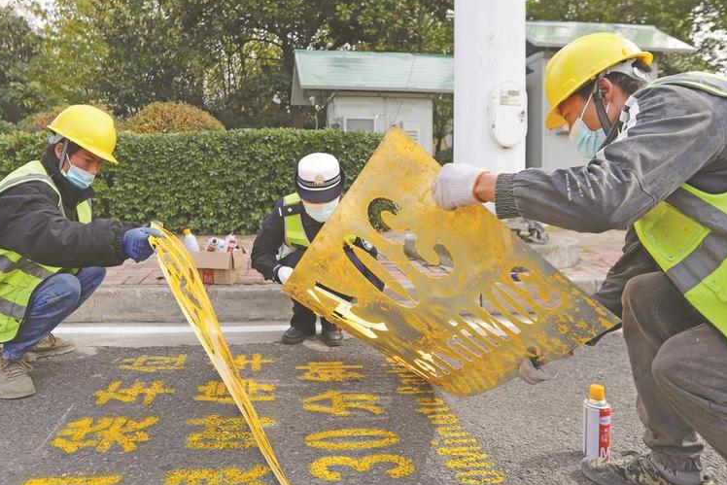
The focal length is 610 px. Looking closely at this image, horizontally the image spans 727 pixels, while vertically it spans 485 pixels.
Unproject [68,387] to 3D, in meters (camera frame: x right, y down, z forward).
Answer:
(-1.49, 0.73, 3.06)

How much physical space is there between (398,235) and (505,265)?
17.6 feet

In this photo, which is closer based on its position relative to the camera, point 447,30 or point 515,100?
point 515,100

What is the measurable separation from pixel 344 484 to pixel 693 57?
1523 cm

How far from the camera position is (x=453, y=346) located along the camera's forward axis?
2374mm

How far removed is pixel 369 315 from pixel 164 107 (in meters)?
7.69

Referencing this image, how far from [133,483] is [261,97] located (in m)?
15.5

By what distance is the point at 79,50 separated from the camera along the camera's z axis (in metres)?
20.8

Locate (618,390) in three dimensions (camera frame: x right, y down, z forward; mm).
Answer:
(1287, 746, 3112)

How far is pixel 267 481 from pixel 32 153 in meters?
6.65

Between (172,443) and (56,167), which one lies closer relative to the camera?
(172,443)

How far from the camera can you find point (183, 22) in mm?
14614

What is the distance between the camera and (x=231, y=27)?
15.4 m

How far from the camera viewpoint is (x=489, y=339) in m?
2.24

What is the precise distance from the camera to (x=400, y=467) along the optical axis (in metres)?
2.28

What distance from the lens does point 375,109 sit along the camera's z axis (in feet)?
37.4

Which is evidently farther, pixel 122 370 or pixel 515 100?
pixel 515 100

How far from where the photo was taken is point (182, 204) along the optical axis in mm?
7263

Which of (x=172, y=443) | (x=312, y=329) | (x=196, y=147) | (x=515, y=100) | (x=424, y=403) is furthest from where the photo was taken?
(x=196, y=147)

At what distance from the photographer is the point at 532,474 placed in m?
2.25

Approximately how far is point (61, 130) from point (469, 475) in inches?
96.0

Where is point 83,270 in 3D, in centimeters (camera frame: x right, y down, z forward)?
(-155, 16, 335)

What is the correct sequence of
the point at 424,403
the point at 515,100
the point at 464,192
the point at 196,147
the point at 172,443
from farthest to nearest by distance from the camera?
the point at 196,147, the point at 515,100, the point at 424,403, the point at 172,443, the point at 464,192
